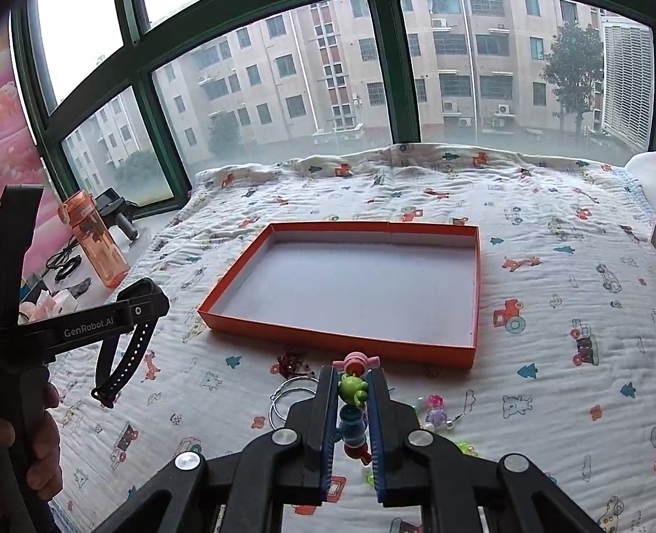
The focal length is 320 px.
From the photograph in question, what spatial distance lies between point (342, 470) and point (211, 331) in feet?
0.764

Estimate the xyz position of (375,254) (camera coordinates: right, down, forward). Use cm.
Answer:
(6.2, -1.6, 40.4)

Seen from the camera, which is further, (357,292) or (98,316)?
(357,292)

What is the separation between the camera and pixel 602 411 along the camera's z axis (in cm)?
16.3

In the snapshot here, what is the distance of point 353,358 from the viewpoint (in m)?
0.123

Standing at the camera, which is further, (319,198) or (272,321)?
(319,198)

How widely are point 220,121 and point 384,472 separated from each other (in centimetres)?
79.0

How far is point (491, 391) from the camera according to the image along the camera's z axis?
0.718 ft

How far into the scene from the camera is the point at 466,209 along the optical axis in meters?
0.441

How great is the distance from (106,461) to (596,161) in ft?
3.013

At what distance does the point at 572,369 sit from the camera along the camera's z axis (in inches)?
8.09

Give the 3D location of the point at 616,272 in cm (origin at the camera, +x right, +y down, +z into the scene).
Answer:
(35.7, -0.1, 27.0)

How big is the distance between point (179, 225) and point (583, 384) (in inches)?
29.13

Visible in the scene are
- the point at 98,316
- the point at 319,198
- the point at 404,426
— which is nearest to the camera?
the point at 404,426

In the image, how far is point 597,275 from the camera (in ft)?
0.908

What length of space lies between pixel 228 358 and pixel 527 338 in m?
0.305

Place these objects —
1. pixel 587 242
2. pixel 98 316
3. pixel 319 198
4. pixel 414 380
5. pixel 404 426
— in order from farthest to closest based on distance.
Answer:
pixel 319 198, pixel 587 242, pixel 414 380, pixel 98 316, pixel 404 426

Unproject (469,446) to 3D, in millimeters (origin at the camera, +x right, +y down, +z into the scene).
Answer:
(103, 131, 186)

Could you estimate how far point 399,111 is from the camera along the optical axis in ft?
1.770

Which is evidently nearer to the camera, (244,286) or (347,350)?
(347,350)

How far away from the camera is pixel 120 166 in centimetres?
83.6

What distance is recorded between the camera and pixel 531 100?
0.466 meters

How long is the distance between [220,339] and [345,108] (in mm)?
510
